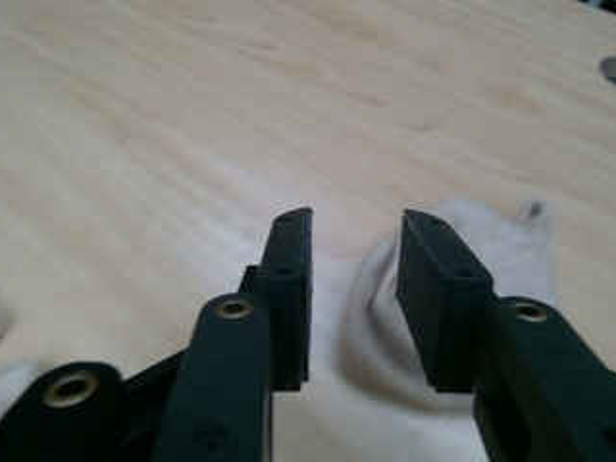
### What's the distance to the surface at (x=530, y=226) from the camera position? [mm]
I'd estimate 186 millimetres.

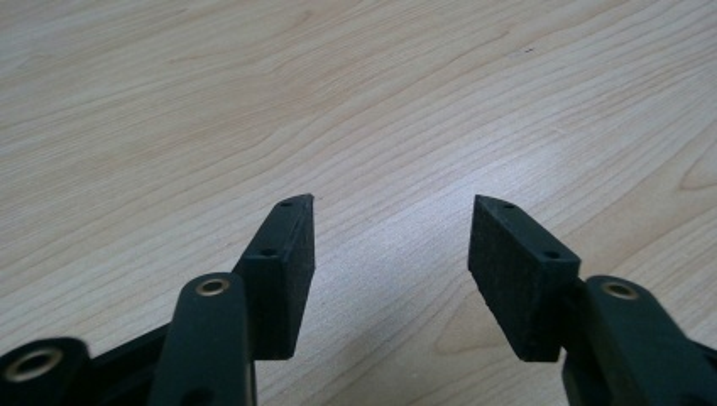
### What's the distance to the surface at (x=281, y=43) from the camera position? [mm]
I'd estimate 233 millimetres.

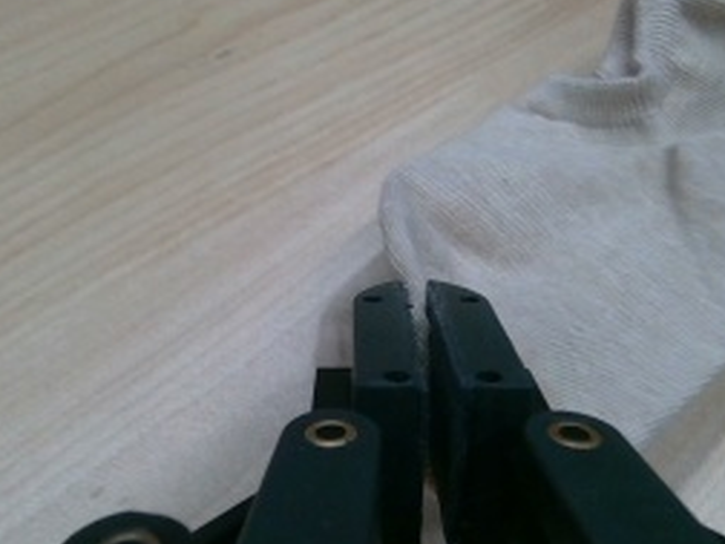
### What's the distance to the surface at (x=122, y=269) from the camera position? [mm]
I'd estimate 161 millimetres.

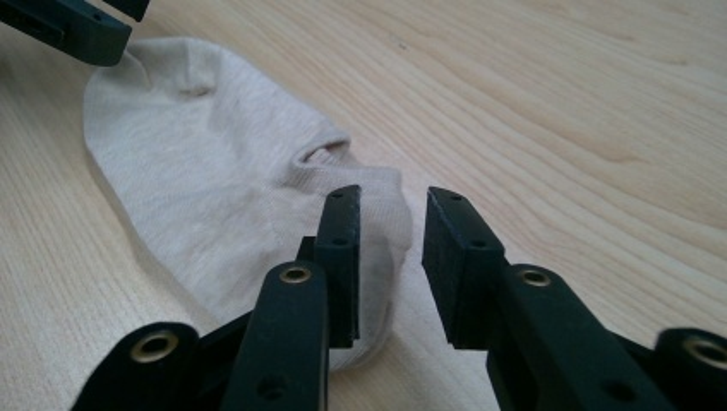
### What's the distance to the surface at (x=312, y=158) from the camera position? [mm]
I'd estimate 159 millimetres.

